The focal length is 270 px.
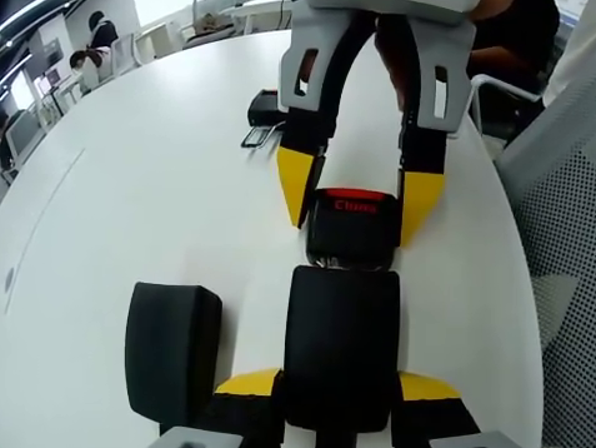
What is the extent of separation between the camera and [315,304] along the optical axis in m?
0.11

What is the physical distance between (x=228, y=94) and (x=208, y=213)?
209 millimetres

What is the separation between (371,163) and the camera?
20.9cm

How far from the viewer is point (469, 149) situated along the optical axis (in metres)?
0.21

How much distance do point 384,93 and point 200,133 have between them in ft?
0.72

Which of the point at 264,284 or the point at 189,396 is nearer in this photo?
the point at 189,396

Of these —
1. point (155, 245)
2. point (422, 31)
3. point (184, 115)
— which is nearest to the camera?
point (422, 31)

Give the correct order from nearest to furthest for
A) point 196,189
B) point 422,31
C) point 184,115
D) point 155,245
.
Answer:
point 422,31
point 155,245
point 196,189
point 184,115

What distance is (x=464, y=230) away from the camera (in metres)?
0.16

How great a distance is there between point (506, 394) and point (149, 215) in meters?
0.29

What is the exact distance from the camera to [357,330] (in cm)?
9.8

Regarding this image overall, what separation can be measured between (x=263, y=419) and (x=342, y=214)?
110mm

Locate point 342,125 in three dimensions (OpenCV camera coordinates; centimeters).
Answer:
(4.2, -9.7, 24.5)

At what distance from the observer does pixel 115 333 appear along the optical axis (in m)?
0.15

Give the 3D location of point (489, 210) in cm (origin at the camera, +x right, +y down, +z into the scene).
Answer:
(15.0, -1.3, 17.0)

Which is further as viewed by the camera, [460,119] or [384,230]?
[384,230]

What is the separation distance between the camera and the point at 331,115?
142 mm

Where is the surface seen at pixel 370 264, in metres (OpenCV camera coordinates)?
(0.039, 0.022, 0.139)

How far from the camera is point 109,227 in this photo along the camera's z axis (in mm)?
207

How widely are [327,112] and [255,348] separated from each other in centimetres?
13.8

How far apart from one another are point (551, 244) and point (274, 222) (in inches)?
8.59

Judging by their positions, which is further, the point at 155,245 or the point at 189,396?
the point at 155,245

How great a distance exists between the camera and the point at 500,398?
0.09 metres
